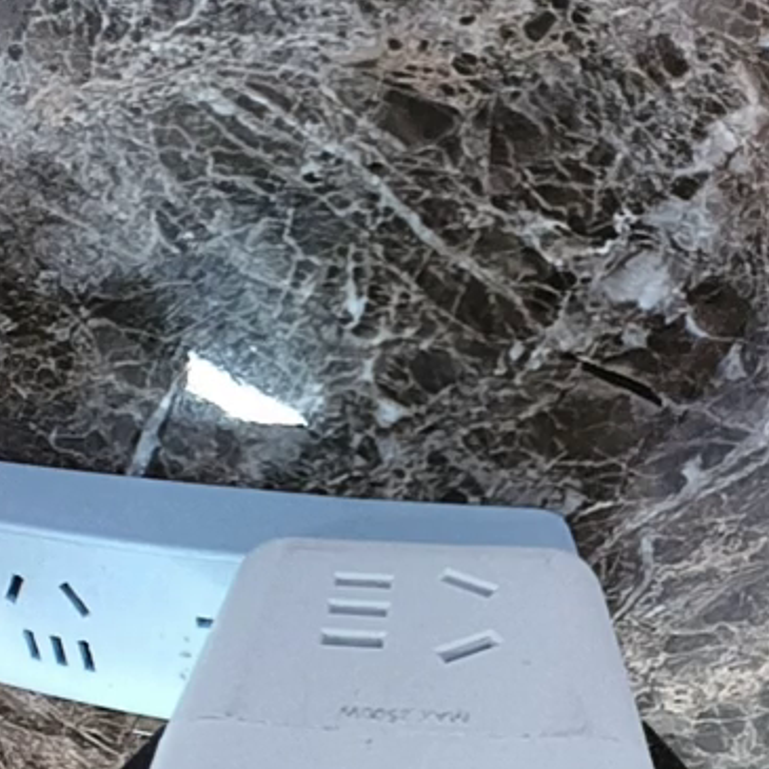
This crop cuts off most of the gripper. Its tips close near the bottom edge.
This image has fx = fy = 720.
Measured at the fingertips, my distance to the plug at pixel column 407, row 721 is 0.026 m.
